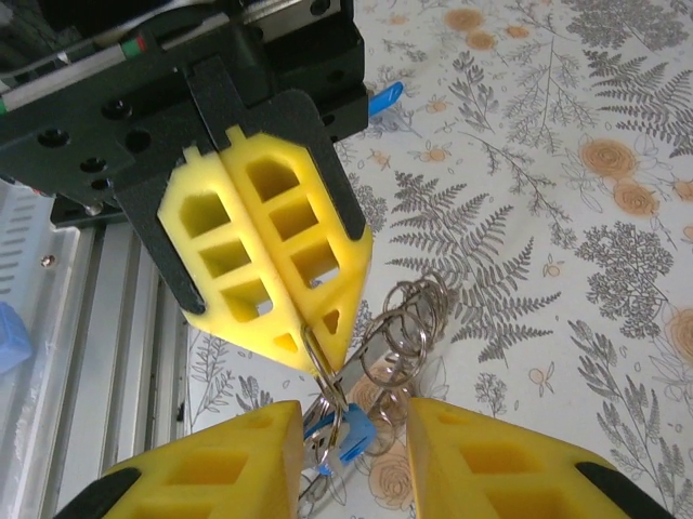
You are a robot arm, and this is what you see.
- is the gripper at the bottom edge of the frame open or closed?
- Open, with a gap between the fingers
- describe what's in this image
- Yellow gripper fingers, one pair on a black arm and another at the bottom edge, are around a bunch of metal rings with a blue tag, over a surface with a fern and flower print.
- Please report the distance between the lens and the spot at pixel (x=240, y=185). Roughly is fine. Use a full sentence.
- The camera depth at the spot at pixel (x=240, y=185) is 102 mm.
- Checking: how far is the table seen at (x=563, y=217) from my camera right now? Roughly is fine. Use a full sentence.
- By my estimate, the table seen at (x=563, y=217) is 296 mm from the camera.
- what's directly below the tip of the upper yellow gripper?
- Metal rings with a blue tag
- The spot at pixel (x=636, y=18): less than 300 mm from camera?
- No
